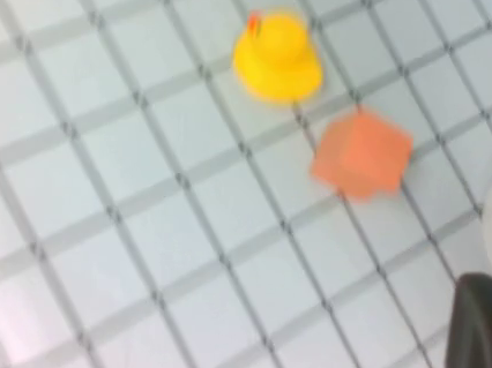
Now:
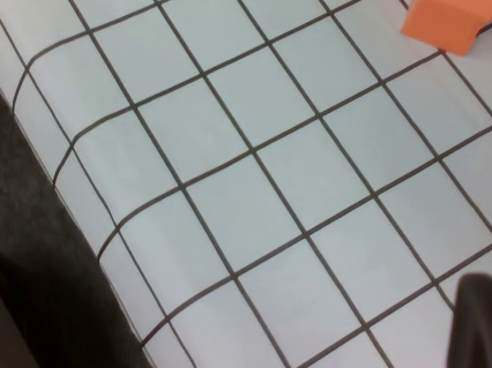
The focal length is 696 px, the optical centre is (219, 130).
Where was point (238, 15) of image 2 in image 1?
[156, 148]
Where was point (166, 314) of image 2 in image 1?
out of view
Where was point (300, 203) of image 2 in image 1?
[200, 354]
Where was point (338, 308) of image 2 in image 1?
out of view
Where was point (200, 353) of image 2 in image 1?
out of view
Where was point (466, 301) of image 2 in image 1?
on the gripper
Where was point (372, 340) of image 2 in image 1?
out of view
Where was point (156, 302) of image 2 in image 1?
out of view
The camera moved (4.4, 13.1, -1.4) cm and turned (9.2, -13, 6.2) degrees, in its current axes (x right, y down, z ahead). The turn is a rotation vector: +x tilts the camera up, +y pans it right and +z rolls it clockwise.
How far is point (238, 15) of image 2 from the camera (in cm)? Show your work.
Same point in image 1: (156, 148)
Lens distortion: small
With the camera's turn undone = (156, 148) rotated by (-9.2, 13, -6.2) degrees = (324, 260)
Shift in y = 260 − 15 = 245 px
Pixels from centre = 260 − 130 = 130 px
Depth = (focal length × move down − pixels from centre × move ahead) ÷ shift = (696 × 13.1 − 130 × (-1.4)) ÷ 245 = (9117.6 − (-182)) ÷ 245 = 9299.6 ÷ 245 = 38.0 cm
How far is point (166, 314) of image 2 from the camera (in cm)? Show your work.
Same point in image 1: out of view, so can't triangulate
Depth ≈ 32.4 cm
